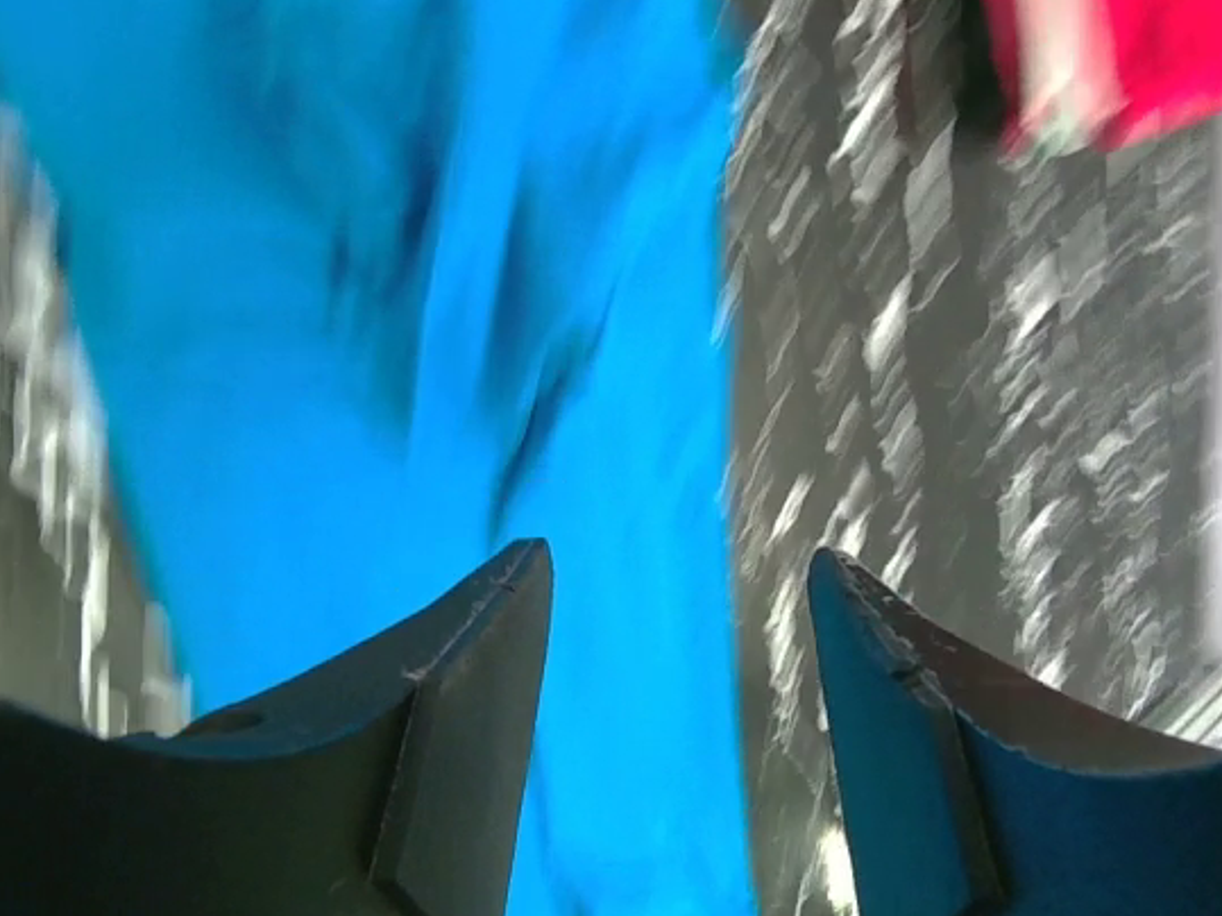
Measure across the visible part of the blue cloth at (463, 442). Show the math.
True size: about 21.1 cm
Edges: (111, 453), (725, 434)
Size in pixels = sqrt((725 - 111)^2 + (453 - 434)^2) = 614 px
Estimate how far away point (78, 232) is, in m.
0.216
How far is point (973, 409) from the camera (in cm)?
47.5
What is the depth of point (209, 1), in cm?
22.1
